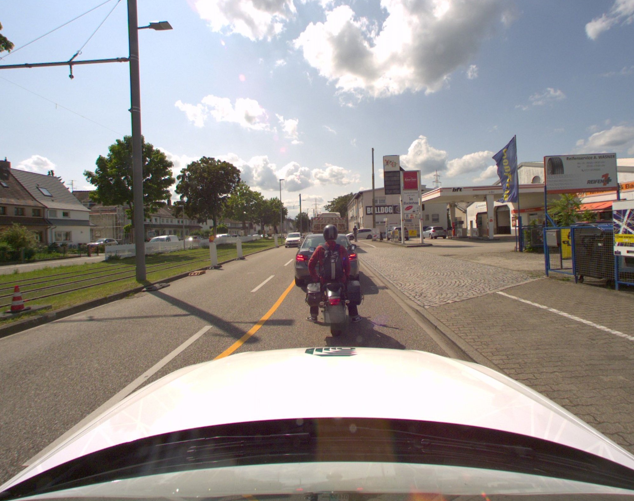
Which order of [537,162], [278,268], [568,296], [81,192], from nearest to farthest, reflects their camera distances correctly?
[568,296]
[278,268]
[537,162]
[81,192]

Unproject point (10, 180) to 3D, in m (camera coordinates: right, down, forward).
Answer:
(-35.37, -8.02, 36.30)

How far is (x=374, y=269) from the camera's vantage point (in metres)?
11.9

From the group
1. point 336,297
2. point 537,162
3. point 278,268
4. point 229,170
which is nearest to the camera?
point 336,297

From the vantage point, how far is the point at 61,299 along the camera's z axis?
27.2 feet

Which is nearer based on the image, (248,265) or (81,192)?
(248,265)

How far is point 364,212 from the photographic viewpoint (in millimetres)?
49130

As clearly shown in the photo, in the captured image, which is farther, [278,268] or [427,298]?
[278,268]

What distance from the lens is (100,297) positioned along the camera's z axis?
26.2 ft

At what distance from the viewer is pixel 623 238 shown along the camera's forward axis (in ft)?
18.3

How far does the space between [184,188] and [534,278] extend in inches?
1576

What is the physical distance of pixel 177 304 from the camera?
23.7 feet

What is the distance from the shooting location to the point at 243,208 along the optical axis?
56648mm

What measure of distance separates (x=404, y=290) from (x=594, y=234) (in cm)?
426

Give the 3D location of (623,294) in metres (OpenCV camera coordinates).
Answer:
(5.83, 0.82, 5.74)

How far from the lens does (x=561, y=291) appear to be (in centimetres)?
622

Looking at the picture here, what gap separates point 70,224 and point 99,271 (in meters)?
32.4

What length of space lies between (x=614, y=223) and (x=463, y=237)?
94.3 feet

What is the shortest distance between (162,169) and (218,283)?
19.7 m

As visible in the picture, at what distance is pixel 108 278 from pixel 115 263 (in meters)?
8.92

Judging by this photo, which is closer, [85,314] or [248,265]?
[85,314]

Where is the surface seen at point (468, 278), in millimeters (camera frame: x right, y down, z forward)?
(4214, 741, 8486)

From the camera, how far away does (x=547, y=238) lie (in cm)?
782
